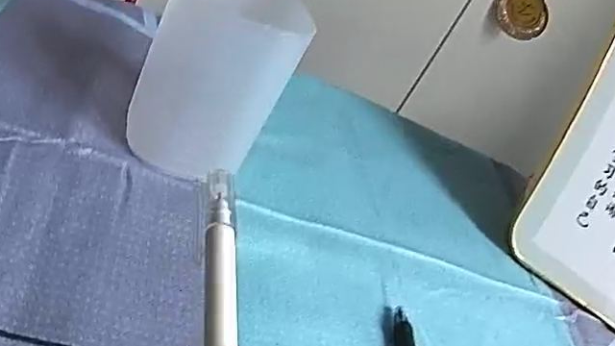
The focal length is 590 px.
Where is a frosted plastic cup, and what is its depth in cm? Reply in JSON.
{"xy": [232, 38], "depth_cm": 24.9}
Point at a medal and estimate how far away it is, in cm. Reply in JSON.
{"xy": [520, 8], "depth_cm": 58.1}
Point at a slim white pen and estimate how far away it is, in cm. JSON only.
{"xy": [221, 320], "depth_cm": 13.2}
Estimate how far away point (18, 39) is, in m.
0.33
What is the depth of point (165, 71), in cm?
27.2
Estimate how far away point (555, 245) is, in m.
0.38
